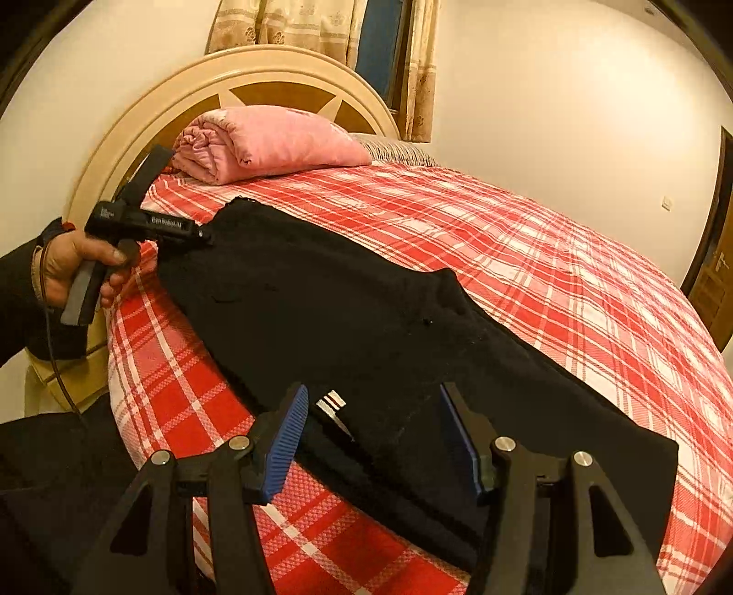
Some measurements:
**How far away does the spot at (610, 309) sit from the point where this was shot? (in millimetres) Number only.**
316

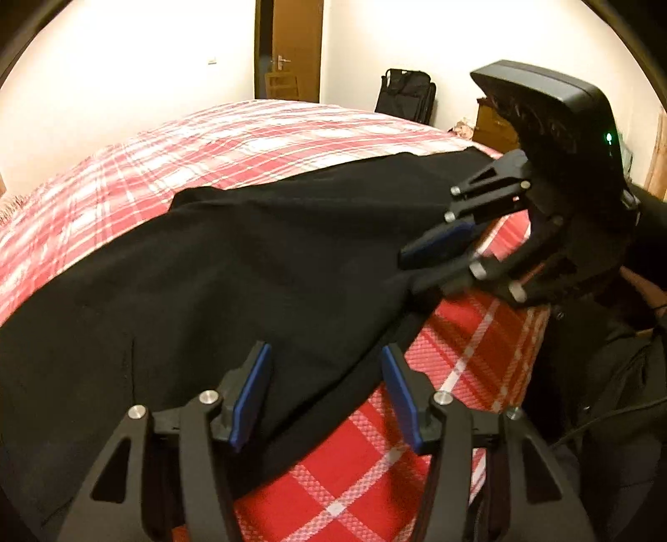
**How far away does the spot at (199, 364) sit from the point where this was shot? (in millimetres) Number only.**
113

